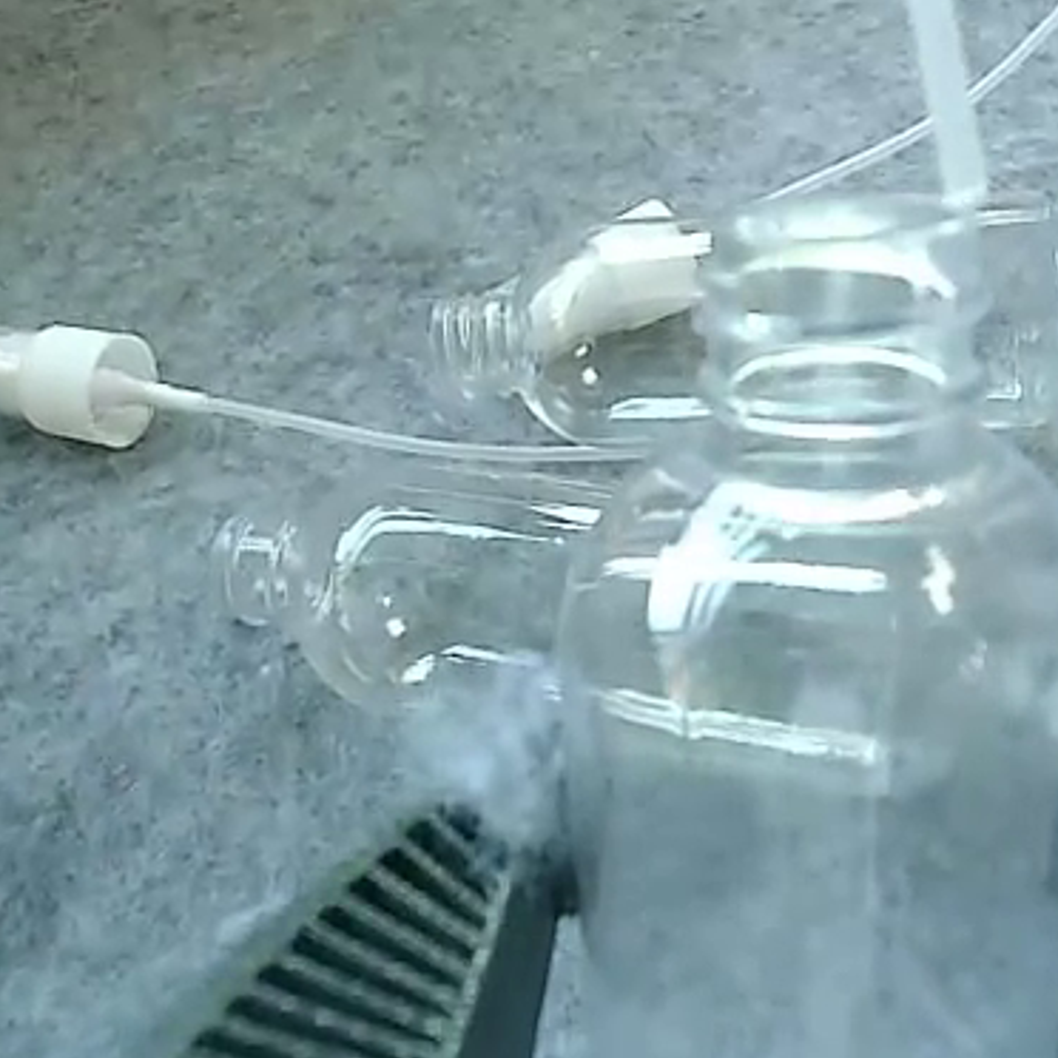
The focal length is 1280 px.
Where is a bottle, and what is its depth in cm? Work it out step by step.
Pixel: (422, 578)
Edge pixels: (247, 623), (567, 542)
Span in pixels = √((567 - 247)² + (623 - 542)²) = 330 px
Real span ≈ 5.9 cm
Distance from the camera = focal length · real span / span in pixels = 1280 · 5.9 / 330 = 22.9 cm
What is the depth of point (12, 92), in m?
0.353
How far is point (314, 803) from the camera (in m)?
0.206
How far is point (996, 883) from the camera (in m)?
0.106
